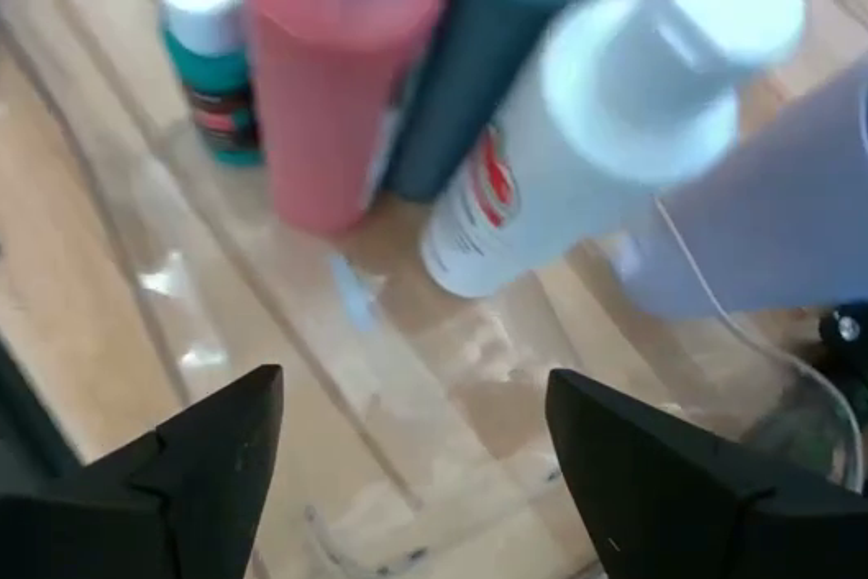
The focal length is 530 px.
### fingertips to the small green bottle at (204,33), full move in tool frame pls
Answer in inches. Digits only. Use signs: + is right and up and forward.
[-2.4, 2.9, 3.3]

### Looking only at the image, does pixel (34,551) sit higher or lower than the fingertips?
Lower.

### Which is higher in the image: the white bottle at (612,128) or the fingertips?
The white bottle at (612,128).

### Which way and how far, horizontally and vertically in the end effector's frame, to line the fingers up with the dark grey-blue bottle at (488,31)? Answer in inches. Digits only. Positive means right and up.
[0.8, 2.8]

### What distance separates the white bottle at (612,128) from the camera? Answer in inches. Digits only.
4.6

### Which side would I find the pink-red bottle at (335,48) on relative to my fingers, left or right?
left

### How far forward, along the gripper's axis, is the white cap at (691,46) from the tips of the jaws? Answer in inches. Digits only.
0.4

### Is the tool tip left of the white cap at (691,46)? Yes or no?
Yes.

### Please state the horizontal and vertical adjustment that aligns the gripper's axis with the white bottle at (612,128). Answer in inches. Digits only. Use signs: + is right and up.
[1.7, 2.0]

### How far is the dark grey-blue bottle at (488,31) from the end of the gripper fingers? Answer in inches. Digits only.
3.7

